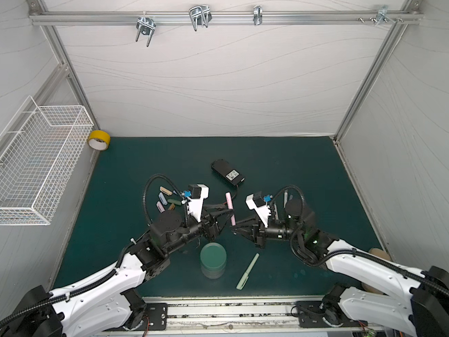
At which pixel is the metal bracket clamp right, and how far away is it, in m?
(382, 14), 0.783 m
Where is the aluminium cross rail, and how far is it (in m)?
(33, 13), 0.780 m
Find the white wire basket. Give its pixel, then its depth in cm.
(23, 177), 69.6 cm
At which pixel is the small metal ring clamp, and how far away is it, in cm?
(258, 18), 79.6 cm
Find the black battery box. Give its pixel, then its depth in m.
(226, 170), 1.098 m
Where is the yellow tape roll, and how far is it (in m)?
(97, 139), 1.180 m
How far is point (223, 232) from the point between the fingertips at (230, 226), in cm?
7.5
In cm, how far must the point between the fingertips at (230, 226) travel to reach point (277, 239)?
13.6
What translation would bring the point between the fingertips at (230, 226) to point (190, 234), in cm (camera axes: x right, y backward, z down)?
-11.1, 10.0, -0.6
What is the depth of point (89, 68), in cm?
97.9
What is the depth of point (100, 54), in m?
0.948
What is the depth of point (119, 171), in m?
1.132
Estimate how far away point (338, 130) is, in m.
1.247
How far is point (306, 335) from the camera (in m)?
0.725
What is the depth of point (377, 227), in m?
0.997
